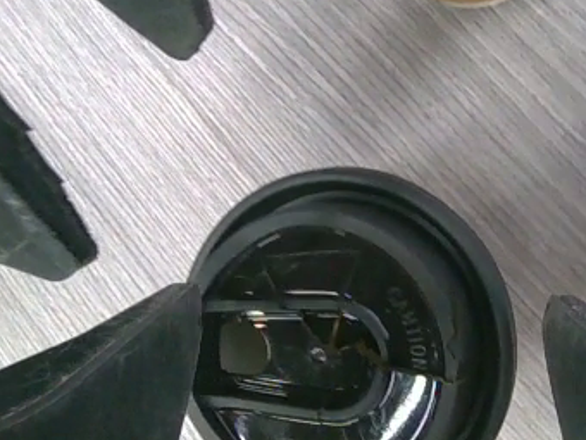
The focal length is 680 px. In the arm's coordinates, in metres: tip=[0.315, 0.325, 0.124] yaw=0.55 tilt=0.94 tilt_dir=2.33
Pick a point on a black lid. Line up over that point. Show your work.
Black lid: pixel (343, 342)
Spot straight below the gripper: (372, 309)
Gap right in the picture ≈ -0.007 m
Gap up in the picture ≈ -0.007 m
Picture right, in the arm's axes = (cos(yaw), sin(yaw)) = (cos(0.55), sin(0.55)) = (0.853, 0.523)
Picture up, in the arm's axes = (-sin(yaw), cos(yaw)) = (-0.523, 0.853)
Move = gap right * picture right + gap up * picture up = -0.007 * (0.853, 0.523) + (-0.007) * (-0.523, 0.853) = (-0.002, -0.010) m
New position = tip + move = (0.315, 0.325) + (-0.002, -0.010) = (0.313, 0.315) m
Length of the move = sqrt((-0.002)^2 + (-0.010)^2) = 0.010 m
Lined up before the move (within 0.02 m)? 0.010 < 0.02, so yes
